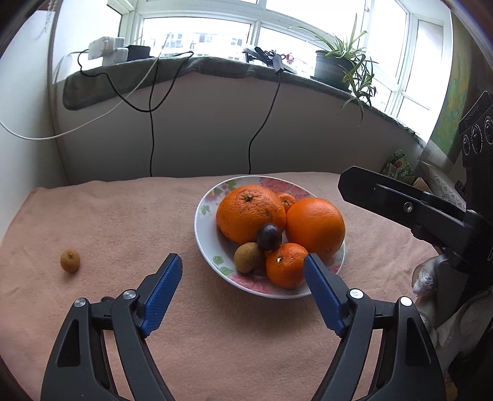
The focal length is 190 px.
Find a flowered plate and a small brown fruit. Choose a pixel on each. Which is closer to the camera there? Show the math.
Flowered plate: at (218, 250), depth ≈ 18.3 cm
Small brown fruit: at (249, 258), depth ≈ 16.0 cm
Compare the depths: 16.0 < 18.3
Closer: small brown fruit
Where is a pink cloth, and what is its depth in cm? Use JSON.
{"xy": [228, 343], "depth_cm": 13.2}
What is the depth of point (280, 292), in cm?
14.9
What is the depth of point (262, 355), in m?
0.124
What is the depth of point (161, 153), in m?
0.385
